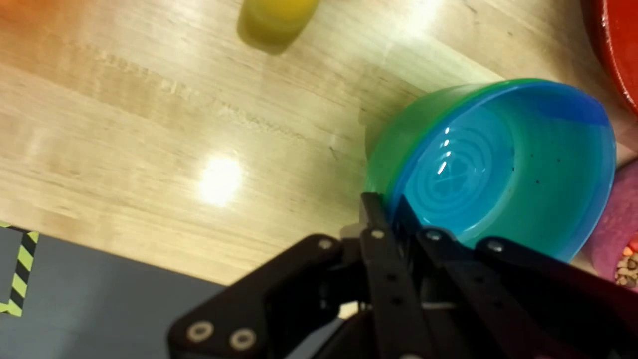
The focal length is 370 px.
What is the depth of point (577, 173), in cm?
19.2
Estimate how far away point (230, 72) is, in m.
0.196
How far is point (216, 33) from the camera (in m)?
0.187
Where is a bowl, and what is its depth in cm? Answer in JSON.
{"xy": [495, 152], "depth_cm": 21.4}
